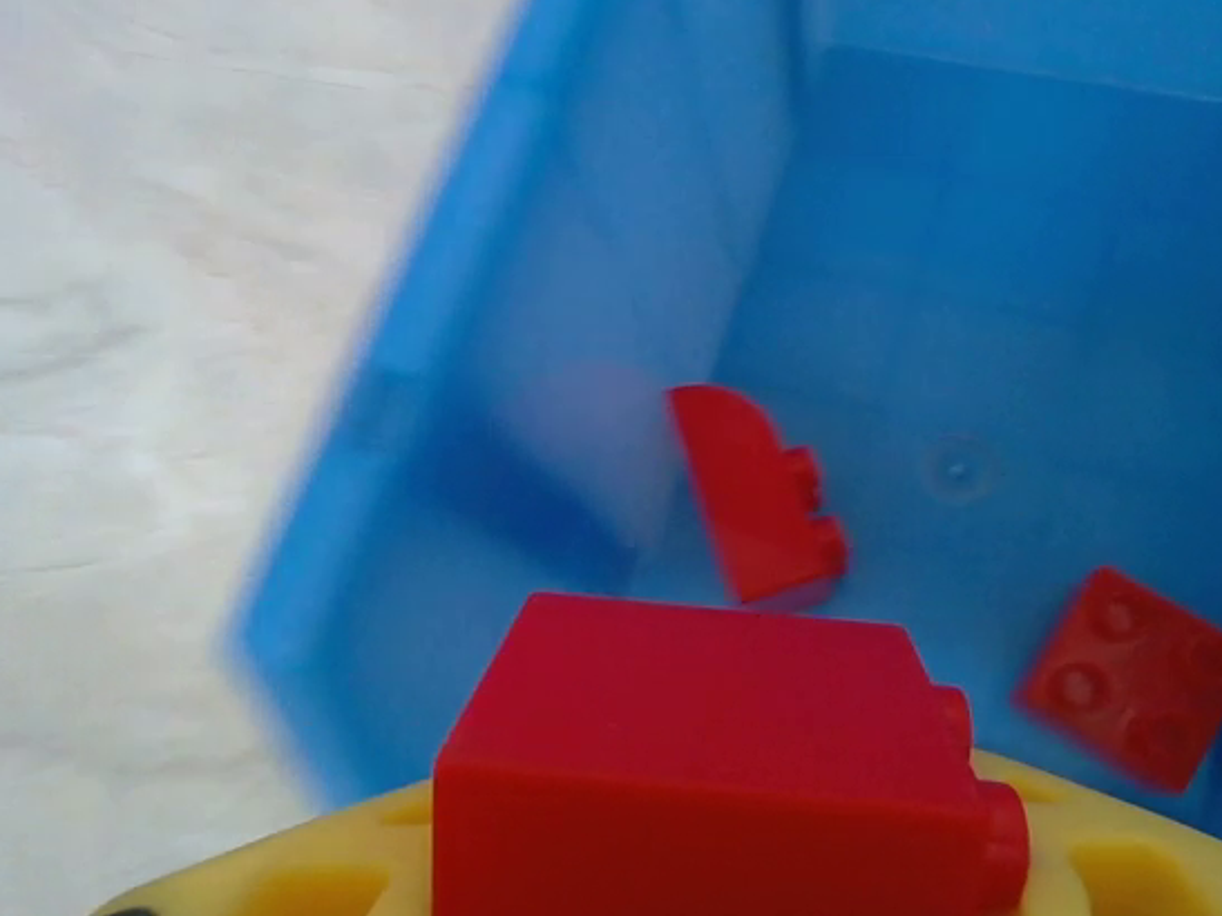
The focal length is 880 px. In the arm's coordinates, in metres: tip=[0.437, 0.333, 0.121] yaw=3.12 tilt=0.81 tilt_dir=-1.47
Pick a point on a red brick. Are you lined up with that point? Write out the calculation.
Red brick: pixel (707, 800)
Where the gripper would land, going straight down: (709, 810)
Gap right in the image: about 0.005 m
Gap up in the image: about 0.002 m
Image right, in the arm's axes = (cos(yaw), sin(yaw)) = (cos(3.12), sin(3.12)) = (-1.000, 0.022)
Image up, in the arm's axes = (-sin(yaw), cos(yaw)) = (-0.022, -1.000)
Move = gap right * image right + gap up * image up = 0.005 * (-1.000, 0.022) + 0.002 * (-0.022, -1.000) = (-0.005, -0.002) m
New position = tip + move = (0.437, 0.333) + (-0.005, -0.002) = (0.432, 0.331) m
Distance to move = sqrt((-0.005)^2 + (-0.002)^2) = 0.005 m
Lined up (within 0.02 m)? 0.005 < 0.02, so yes
